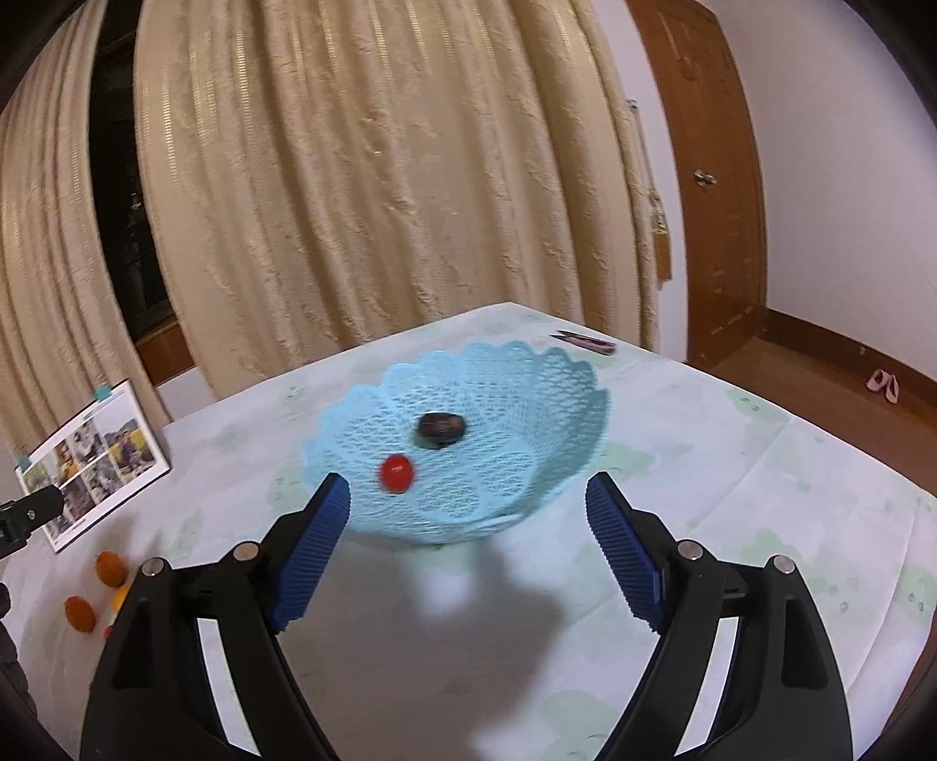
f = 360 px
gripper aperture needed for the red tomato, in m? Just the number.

0.026

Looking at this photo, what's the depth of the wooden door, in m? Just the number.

1.154

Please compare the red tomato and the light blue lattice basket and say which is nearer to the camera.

red tomato

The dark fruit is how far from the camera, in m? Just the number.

0.283

